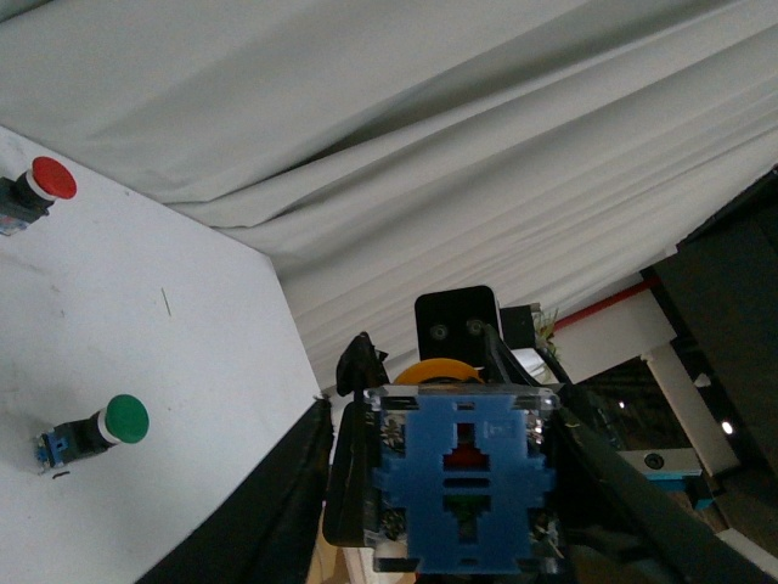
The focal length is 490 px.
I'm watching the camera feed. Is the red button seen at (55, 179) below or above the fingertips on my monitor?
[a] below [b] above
b
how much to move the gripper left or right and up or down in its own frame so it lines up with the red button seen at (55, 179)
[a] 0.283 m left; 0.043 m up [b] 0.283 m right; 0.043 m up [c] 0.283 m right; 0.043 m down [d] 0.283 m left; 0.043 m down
d
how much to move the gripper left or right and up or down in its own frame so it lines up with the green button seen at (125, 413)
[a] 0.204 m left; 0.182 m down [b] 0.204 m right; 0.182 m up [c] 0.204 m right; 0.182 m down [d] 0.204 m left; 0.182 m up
a
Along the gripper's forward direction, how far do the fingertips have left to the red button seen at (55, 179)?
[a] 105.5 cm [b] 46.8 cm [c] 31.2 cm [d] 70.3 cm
c
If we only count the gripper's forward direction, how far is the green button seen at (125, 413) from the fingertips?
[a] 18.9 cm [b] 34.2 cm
a
